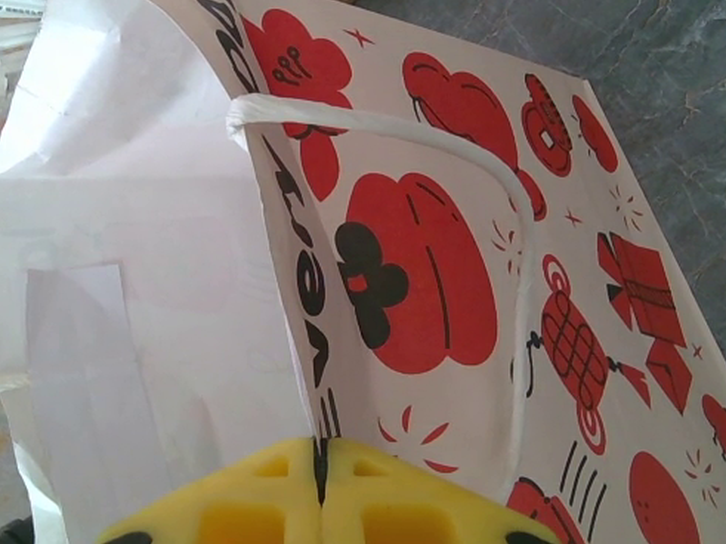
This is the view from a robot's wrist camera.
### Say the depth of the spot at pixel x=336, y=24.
5.7 in

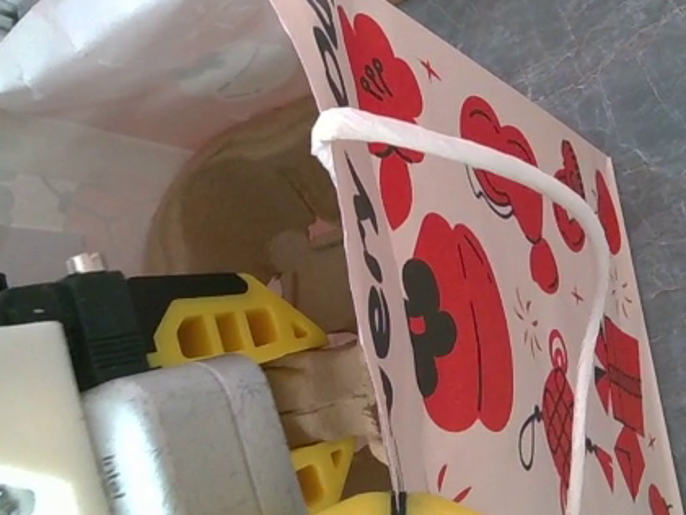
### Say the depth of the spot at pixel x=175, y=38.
6.2 in

